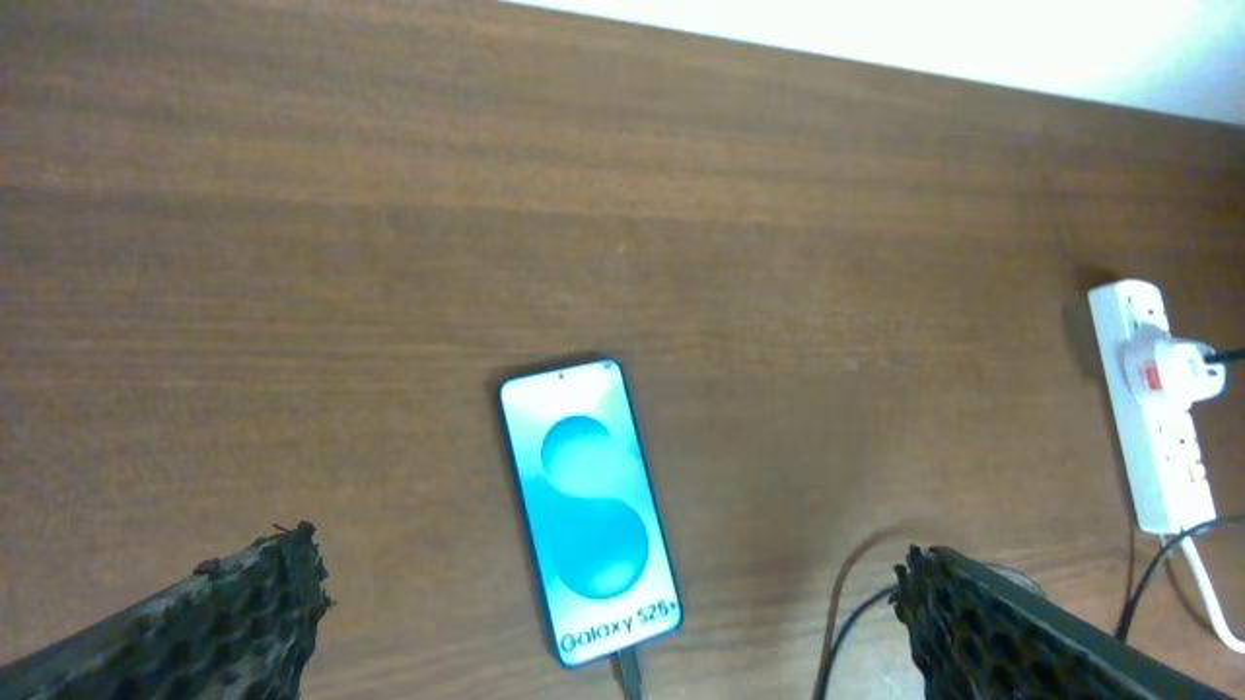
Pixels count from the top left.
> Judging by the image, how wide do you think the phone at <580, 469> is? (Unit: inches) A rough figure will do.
3
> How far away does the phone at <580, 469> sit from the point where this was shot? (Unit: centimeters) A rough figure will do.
35
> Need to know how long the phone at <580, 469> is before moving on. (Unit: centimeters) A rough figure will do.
16
